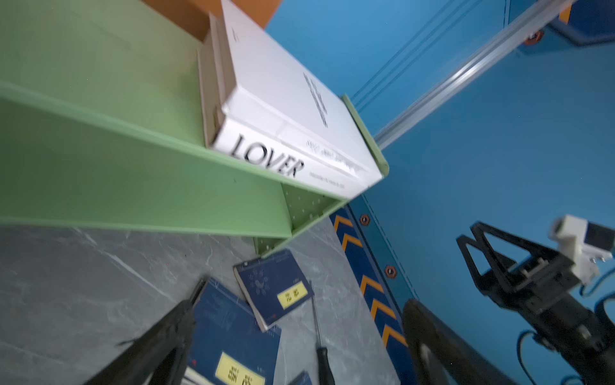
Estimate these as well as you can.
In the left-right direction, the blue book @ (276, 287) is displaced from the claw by 5.0 centimeters left.
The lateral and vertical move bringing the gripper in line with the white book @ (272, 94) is 2.3 centimeters left and 7.1 centimeters up.
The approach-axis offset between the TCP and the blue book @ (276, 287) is 29.5 centimeters.
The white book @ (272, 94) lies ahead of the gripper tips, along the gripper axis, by 16.0 centimeters.
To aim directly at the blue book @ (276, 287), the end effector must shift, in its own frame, down.
